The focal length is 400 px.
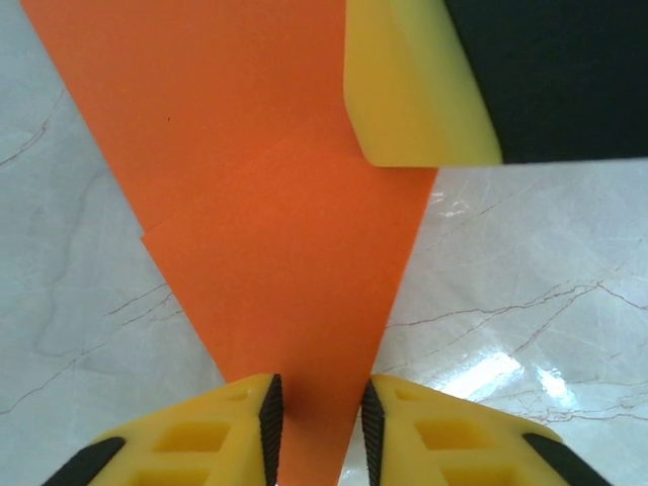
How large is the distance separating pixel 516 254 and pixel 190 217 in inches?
3.48

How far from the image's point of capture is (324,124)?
95 millimetres

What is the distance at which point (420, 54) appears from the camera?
0.134ft

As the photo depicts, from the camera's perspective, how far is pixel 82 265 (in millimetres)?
104

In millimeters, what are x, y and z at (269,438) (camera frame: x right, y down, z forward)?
(-9, 38, 77)

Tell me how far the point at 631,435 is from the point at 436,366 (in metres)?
0.060

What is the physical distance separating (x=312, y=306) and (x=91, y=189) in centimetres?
6.6

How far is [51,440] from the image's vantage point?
0.338 ft

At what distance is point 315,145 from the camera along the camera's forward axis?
0.313 ft

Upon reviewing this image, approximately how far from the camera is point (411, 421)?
0.067 metres

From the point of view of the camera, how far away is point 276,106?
0.098 metres

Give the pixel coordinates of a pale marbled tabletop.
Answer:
(525, 304)

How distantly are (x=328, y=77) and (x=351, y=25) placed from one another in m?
0.043

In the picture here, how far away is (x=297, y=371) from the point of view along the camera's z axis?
0.098 m

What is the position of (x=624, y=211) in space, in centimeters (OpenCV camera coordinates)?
(8.7, -0.9, 11.1)
